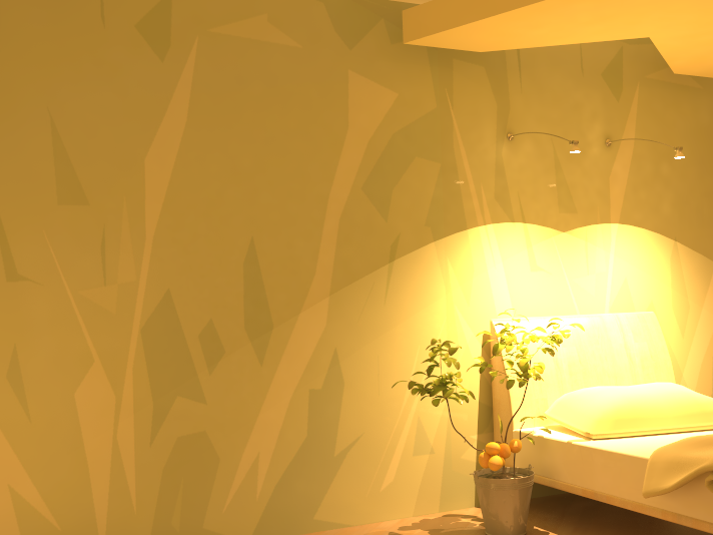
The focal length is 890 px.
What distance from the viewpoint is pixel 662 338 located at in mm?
4574

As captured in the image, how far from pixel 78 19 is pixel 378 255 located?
5.23 feet

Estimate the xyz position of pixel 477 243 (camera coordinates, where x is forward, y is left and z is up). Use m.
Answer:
(4.28, -0.59, 0.11)

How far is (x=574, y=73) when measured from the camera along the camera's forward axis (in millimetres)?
4572

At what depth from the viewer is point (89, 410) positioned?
139 inches

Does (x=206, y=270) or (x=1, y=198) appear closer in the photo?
(x=1, y=198)

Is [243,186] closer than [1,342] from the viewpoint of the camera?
No

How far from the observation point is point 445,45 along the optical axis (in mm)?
4047

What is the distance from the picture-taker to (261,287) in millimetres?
3835

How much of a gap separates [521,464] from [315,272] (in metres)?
1.28

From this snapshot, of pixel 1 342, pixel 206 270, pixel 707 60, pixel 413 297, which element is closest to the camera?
pixel 1 342

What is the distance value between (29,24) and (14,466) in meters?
1.70

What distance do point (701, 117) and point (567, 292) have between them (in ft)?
4.49

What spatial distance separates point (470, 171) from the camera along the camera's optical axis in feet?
14.1

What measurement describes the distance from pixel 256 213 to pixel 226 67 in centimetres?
63

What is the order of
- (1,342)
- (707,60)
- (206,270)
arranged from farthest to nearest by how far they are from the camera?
(707,60) > (206,270) > (1,342)

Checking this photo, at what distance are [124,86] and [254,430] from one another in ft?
4.98

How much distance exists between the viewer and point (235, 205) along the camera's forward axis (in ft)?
12.5

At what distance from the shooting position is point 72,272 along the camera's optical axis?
3.53 m

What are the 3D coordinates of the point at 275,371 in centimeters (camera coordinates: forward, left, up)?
(384, 35, -45)

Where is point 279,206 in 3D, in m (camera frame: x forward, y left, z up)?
(3.88, 0.33, 0.26)

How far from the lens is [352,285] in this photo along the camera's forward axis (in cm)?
401

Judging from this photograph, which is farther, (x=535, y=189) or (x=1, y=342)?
(x=535, y=189)
